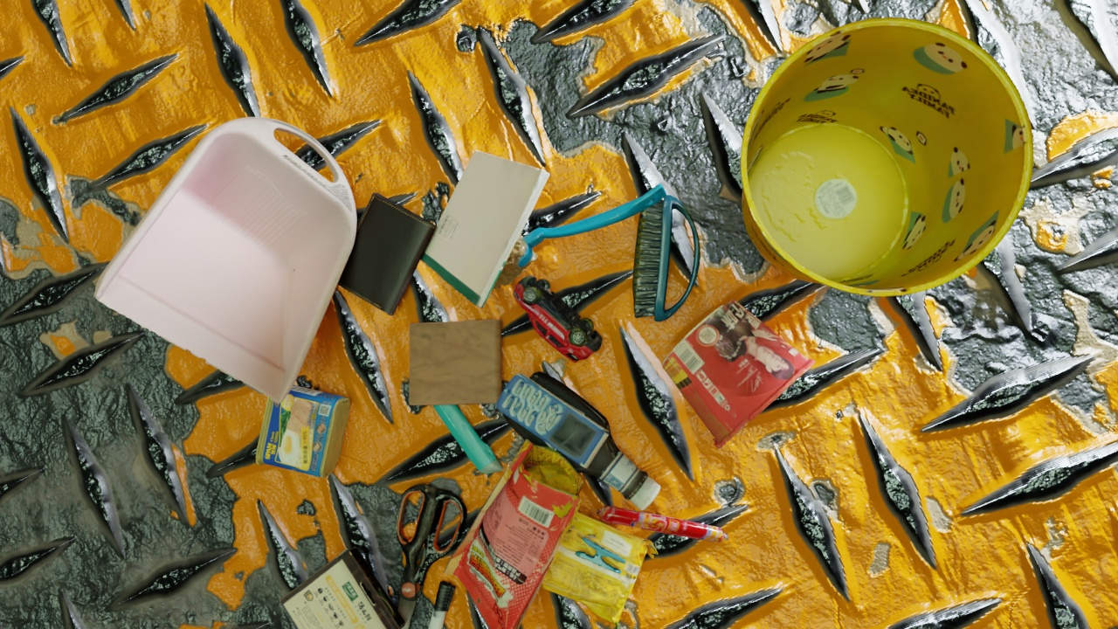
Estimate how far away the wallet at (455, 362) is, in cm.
94.9
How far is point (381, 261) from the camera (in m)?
0.96
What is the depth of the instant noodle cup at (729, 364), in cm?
85.7
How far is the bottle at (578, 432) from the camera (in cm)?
92.0
